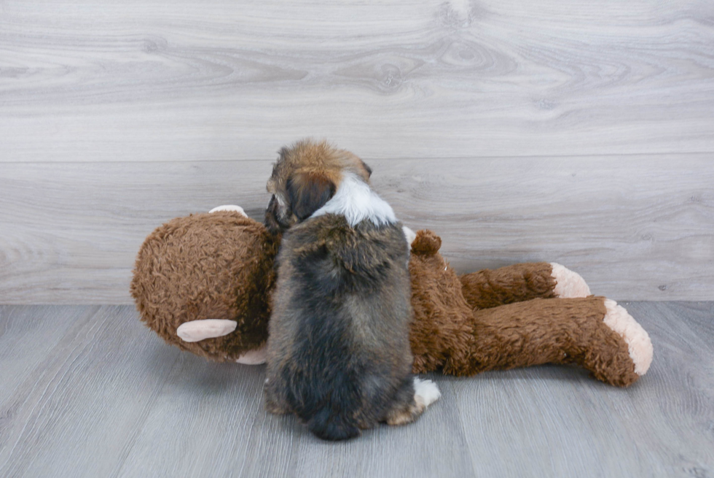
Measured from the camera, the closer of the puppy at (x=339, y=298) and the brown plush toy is the puppy.
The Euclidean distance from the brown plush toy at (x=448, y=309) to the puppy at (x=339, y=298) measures 0.147 metres.
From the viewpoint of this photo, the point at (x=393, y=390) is 0.577 metres away.
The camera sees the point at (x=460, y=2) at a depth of 0.689 metres.
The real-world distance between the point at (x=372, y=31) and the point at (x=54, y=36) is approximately 0.351 metres.
